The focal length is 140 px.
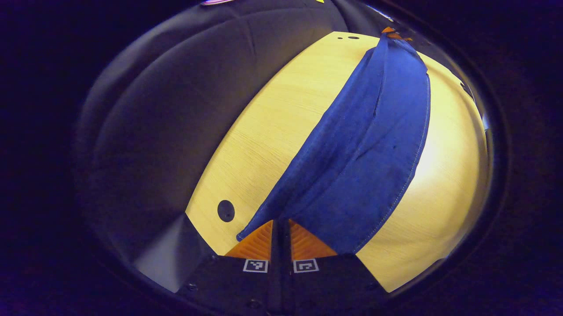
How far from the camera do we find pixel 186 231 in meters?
0.301

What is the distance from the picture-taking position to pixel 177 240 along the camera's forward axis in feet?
0.849

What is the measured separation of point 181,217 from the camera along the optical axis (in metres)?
0.309

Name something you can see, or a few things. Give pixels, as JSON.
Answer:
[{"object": "light wooden table", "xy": [263, 131]}]

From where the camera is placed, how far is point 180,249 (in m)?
0.250

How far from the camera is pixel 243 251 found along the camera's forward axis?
7.2 centimetres

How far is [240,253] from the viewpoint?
0.070 metres
